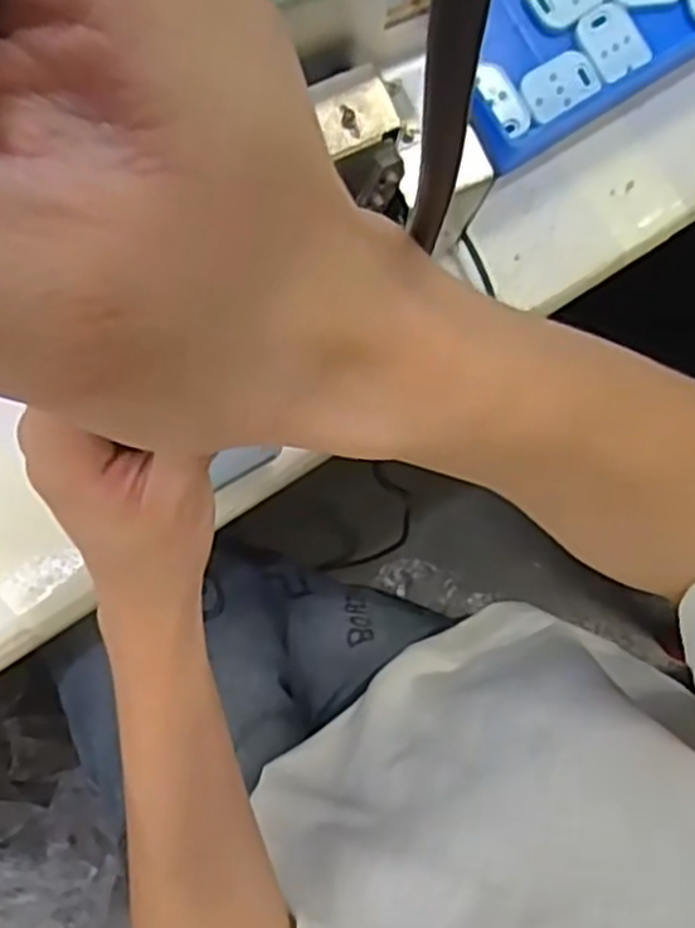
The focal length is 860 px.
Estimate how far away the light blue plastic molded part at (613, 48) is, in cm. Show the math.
Edges: (592, 11), (629, 74)
Actual span ≈ 3.5 cm
Apparent span = √((629 - 592)² + (74 - 11)²) = 73 px
Distance = focal length × actual span / apparent span = 860 × 3.5 / 73 = 41.2 cm
